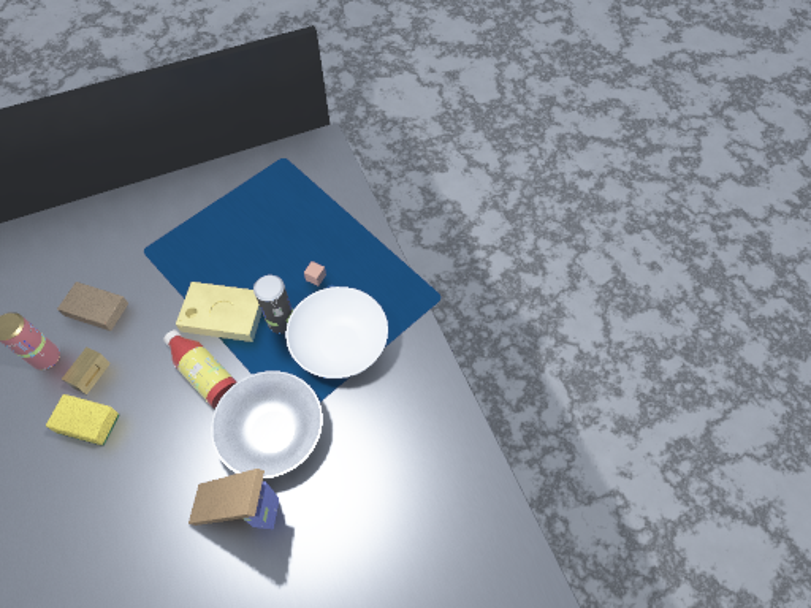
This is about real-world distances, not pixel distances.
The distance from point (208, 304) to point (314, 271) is 210 mm.
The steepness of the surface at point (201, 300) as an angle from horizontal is 1°.
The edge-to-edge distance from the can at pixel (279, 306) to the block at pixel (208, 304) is 17 mm.
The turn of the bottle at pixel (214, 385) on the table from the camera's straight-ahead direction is 46°.
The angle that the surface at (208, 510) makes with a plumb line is 40°.
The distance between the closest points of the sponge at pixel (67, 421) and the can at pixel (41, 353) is 87 mm.
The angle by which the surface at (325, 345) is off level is 2°.
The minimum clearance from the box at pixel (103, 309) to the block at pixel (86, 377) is 54 mm.
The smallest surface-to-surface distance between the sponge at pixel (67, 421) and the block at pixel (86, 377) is 17 mm.
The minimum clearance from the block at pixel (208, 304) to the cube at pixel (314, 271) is 87 mm.
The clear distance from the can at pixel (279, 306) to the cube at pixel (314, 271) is 75 mm.
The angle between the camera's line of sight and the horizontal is 61°.
